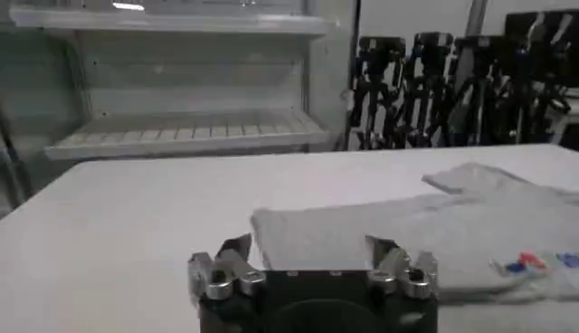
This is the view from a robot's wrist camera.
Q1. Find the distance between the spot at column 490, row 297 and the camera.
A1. 30.6 centimeters

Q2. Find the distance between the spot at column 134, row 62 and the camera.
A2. 118.0 centimeters

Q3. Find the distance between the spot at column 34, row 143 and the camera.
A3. 87.1 centimeters

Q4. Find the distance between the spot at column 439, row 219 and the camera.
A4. 45.3 centimeters

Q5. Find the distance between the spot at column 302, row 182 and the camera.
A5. 56.9 centimeters

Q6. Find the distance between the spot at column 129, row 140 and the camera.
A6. 96.9 centimeters

